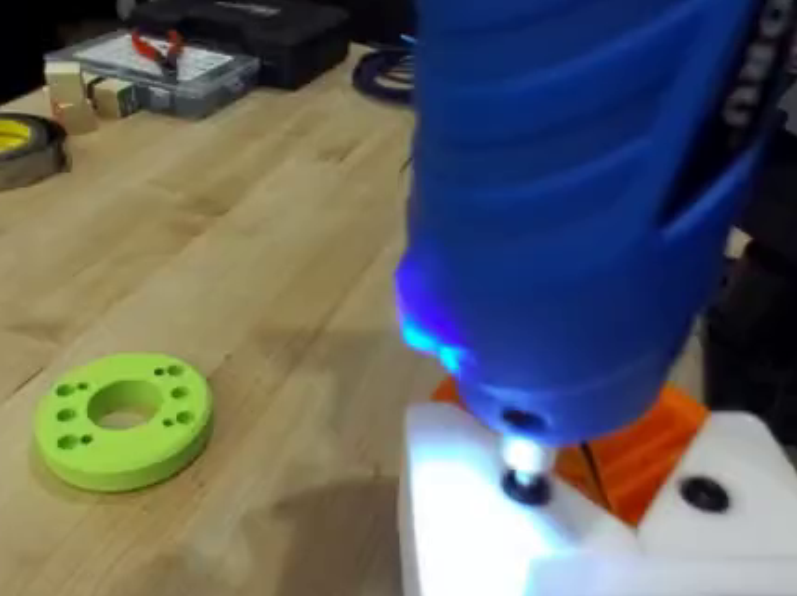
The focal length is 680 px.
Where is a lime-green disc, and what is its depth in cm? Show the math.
Location: (121, 422)
Endpoints: (36, 422), (209, 422)
Apparent span = 209 - 36 = 173 px
Real span ≈ 8.6 cm
Distance from the camera = focal length × real span / apparent span = 680 × 8.6 / 173 = 33.8 cm
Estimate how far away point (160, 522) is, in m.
0.33
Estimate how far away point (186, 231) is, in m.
0.54
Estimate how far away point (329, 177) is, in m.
0.63
